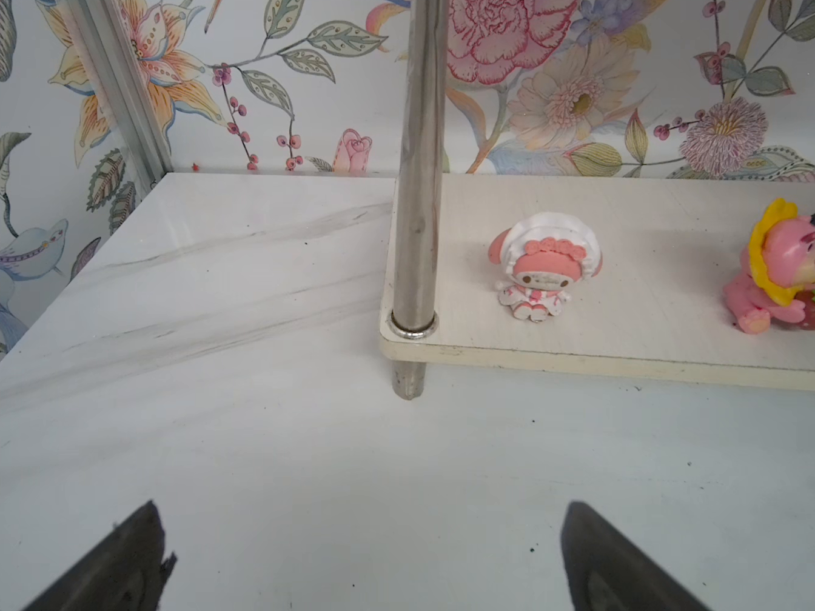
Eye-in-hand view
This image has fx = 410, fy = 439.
To line the hand up with the whitish round-headed figurine, how far left or right, and how far up or down?
A: right: 96 millimeters, up: 10 millimeters
B: left: 96 millimeters, up: 10 millimeters
A
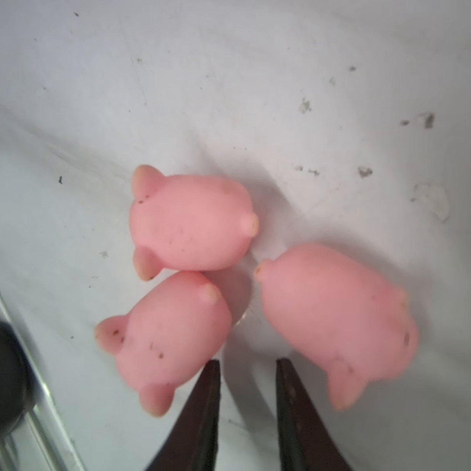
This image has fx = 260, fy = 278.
To line the hand up with the pink pig located at (162, 340), how far left or right, and how far up or down?
A: right: 27 millimeters, down: 21 millimeters
B: right: 27 millimeters, up: 21 millimeters
C: left: 27 millimeters, down: 21 millimeters
D: left: 27 millimeters, up: 21 millimeters
D
